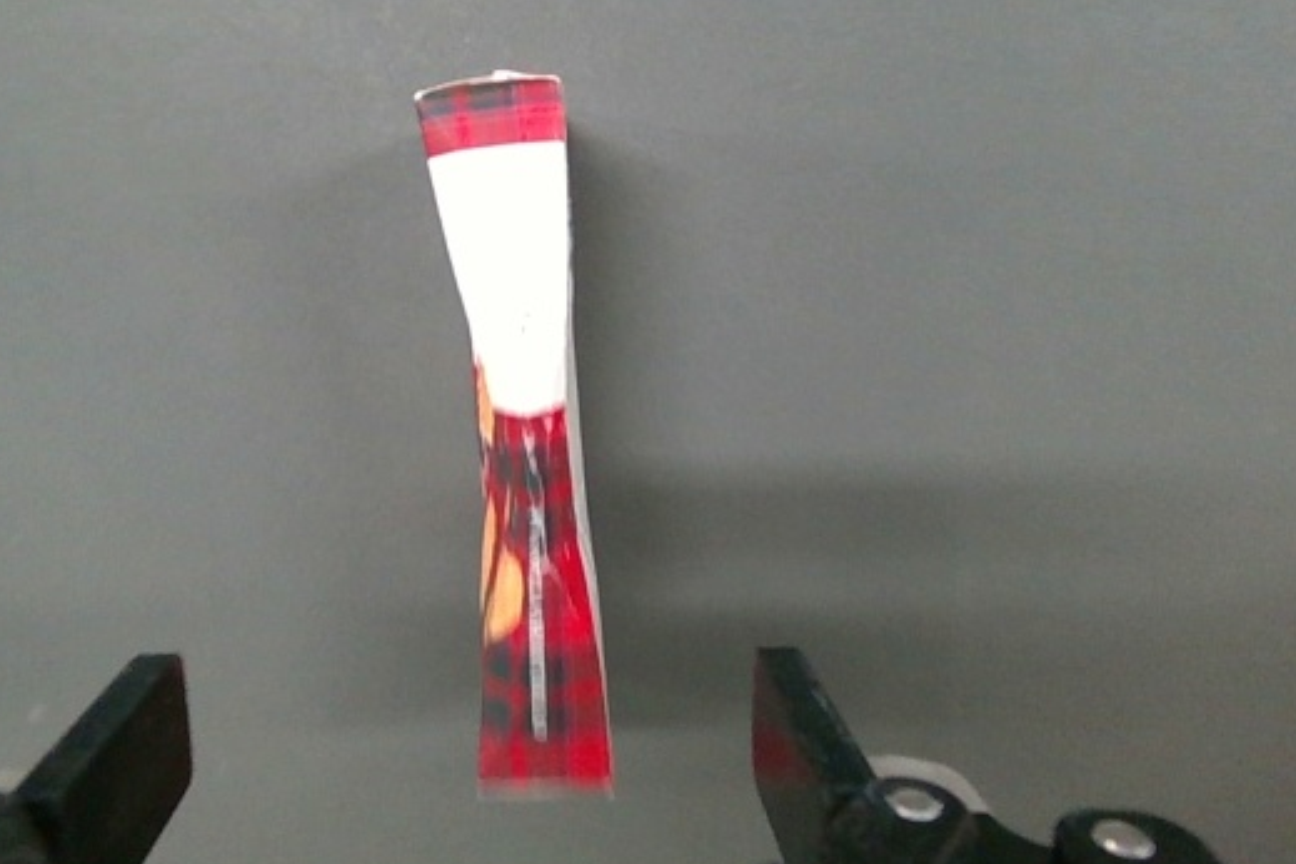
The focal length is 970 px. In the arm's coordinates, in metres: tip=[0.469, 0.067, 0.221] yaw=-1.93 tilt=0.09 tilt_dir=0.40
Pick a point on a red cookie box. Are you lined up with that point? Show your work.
Red cookie box: pixel (518, 458)
Going straight down, the gripper lands at: (515, 488)
Offset right in the picture ≈ 0.002 m
Offset up in the picture ≈ 0.009 m
Picture right, in the arm's axes = (cos(yaw), sin(yaw)) = (cos(-1.93), sin(-1.93)) = (-0.352, -0.936)
Picture up, in the arm's axes = (-sin(yaw), cos(yaw)) = (0.936, -0.352)
Move = offset right × picture right + offset up × picture up = 0.002 × (-0.352, -0.936) + 0.009 × (0.936, -0.352) = (0.008, -0.005) m
Target = tip + move = (0.469, 0.067) + (0.008, -0.005) = (0.477, 0.062) m
Distance to move = √(0.008² + (-0.005)²) = 0.009 m
Lined up (within 0.02 m)? 0.009 < 0.02, so yes
